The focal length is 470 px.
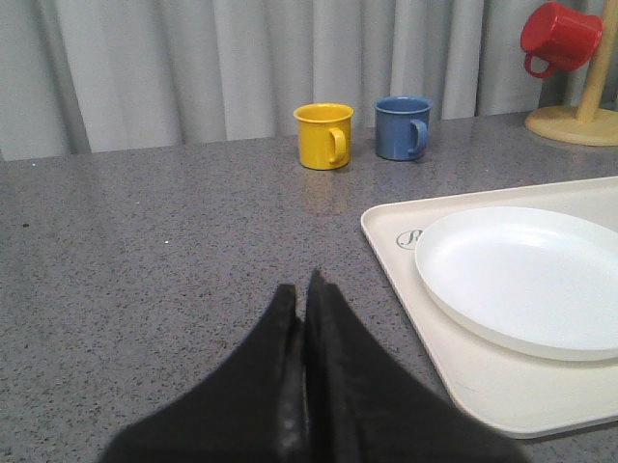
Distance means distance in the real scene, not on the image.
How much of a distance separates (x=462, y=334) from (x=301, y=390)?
0.914 ft

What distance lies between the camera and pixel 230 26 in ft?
2.143

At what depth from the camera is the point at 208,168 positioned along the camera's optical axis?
2.112ft

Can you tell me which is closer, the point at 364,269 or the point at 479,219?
the point at 364,269

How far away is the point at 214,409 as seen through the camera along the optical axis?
0.214 ft

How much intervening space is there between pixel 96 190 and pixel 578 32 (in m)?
0.630

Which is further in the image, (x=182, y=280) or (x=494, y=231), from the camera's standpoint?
(x=494, y=231)

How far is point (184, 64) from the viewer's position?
68.9 cm

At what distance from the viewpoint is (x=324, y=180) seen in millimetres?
587

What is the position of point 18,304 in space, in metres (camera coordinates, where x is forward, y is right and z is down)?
(0.396, -0.241, 0.078)

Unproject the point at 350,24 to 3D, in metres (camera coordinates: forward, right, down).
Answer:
(0.676, 0.057, -0.264)

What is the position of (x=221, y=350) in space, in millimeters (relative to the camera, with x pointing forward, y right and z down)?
(336, -62, 99)

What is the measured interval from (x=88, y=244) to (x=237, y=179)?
195 mm

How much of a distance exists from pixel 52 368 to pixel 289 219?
254 millimetres

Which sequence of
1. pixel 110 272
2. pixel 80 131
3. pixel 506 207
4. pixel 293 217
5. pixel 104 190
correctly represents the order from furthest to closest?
pixel 80 131, pixel 104 190, pixel 293 217, pixel 506 207, pixel 110 272

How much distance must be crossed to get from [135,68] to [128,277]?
0.363 meters

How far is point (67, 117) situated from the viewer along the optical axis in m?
0.701

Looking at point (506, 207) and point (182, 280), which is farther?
point (506, 207)

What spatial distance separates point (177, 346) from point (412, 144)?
1.317 feet

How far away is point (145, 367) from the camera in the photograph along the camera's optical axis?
325 millimetres

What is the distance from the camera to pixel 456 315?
33.9 cm

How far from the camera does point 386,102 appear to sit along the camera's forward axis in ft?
2.136

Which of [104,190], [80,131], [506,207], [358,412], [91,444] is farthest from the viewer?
[80,131]
